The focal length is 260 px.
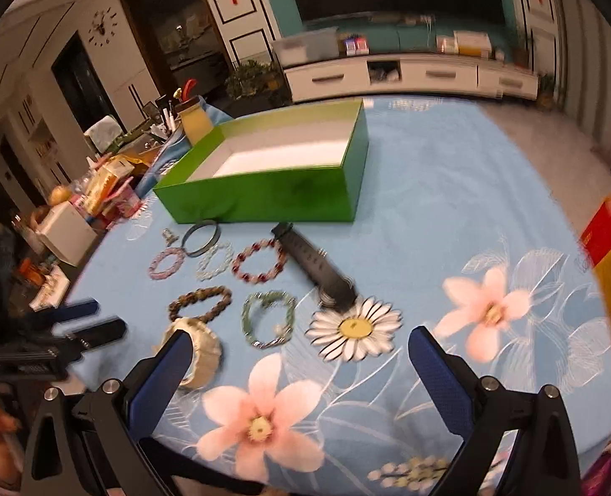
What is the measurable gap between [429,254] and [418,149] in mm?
205

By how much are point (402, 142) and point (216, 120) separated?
0.492 m

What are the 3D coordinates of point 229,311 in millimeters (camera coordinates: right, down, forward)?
(-74, 62, 240)

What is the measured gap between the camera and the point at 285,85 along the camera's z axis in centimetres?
177.6

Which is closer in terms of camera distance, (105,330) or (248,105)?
(105,330)

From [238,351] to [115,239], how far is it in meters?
0.395

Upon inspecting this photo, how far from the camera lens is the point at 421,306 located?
0.640 ft

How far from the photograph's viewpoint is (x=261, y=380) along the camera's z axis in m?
0.186

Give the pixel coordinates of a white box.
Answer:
(68, 233)

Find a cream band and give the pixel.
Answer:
[204,348]

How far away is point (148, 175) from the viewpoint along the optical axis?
0.492 m

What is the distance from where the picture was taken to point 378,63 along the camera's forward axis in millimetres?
1482

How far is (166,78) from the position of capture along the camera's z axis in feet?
6.665

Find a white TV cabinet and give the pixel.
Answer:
[411,76]

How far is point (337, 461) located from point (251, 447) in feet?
0.215

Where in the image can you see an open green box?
(265,189)

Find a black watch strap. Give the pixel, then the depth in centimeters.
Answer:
(319, 264), 21.1 centimeters

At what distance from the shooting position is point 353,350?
7.35 inches

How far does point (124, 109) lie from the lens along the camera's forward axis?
2.168 meters

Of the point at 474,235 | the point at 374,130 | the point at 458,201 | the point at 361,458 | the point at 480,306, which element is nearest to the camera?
the point at 361,458

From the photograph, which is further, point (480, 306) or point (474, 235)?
point (474, 235)

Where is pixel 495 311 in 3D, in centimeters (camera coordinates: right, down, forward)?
(16.1, 5.2, 17.0)
